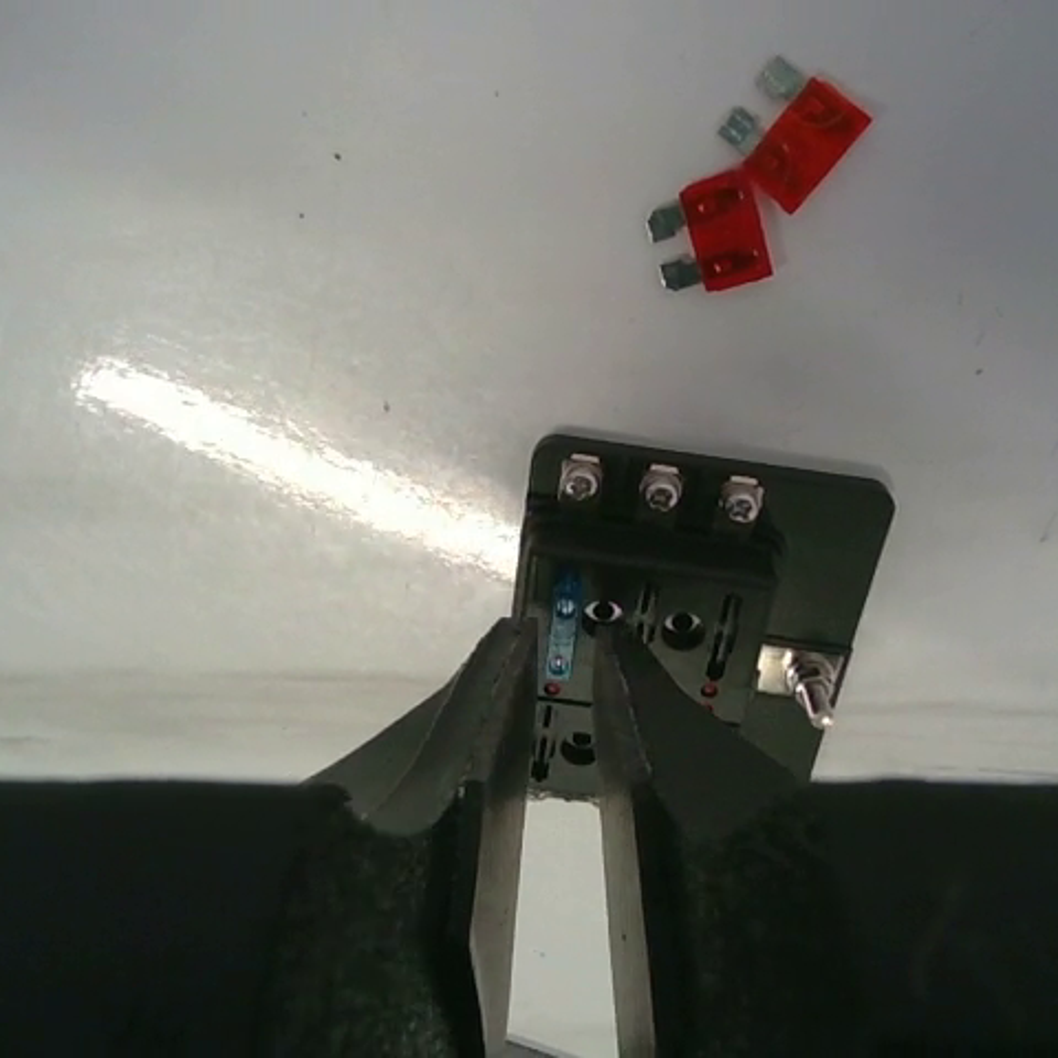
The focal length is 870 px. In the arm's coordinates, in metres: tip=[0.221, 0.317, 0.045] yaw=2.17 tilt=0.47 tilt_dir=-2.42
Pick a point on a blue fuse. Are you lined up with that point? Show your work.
Blue fuse: at (569, 589)
Where the gripper would land: (553, 607)
Gap right in the picture: about 0.003 m
Gap up in the picture: about 0.004 m
Picture right, in the arm's axes = (cos(yaw), sin(yaw)) = (cos(2.17), sin(2.17)) = (-0.564, 0.826)
Picture up, in the arm's axes = (-sin(yaw), cos(yaw)) = (-0.826, -0.564)
Move = gap right * picture right + gap up * picture up = 0.003 * (-0.564, 0.826) + 0.004 * (-0.826, -0.564) = (-0.005, 0.000) m
Target = tip + move = (0.221, 0.317) + (-0.005, 0.000) = (0.216, 0.317) m
Distance to move = sqrt((-0.005)^2 + 0.000^2) = 0.005 m
Lined up (within 0.02 m)? 0.005 < 0.02, so yes
